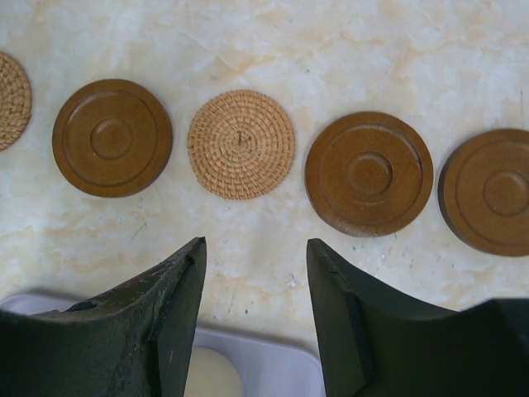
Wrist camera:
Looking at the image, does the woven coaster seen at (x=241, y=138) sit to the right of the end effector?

nope

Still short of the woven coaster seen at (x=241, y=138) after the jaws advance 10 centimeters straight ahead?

yep

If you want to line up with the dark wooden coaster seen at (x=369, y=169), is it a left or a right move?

right

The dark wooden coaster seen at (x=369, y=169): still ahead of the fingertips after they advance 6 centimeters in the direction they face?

yep

